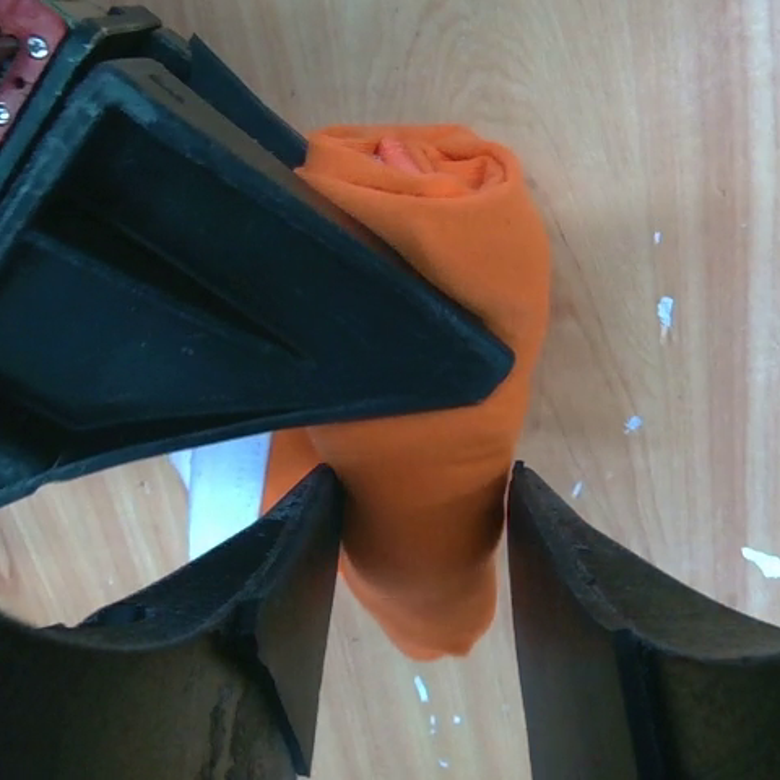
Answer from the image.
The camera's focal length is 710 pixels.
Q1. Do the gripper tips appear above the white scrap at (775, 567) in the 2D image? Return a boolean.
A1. True.

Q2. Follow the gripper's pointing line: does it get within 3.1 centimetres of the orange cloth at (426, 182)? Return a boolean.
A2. false

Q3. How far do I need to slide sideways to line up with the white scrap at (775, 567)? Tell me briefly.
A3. Roughly 8.0 centimetres right.

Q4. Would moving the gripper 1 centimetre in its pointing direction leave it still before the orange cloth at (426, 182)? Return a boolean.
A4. true

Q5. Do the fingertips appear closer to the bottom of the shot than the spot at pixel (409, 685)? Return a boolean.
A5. False.

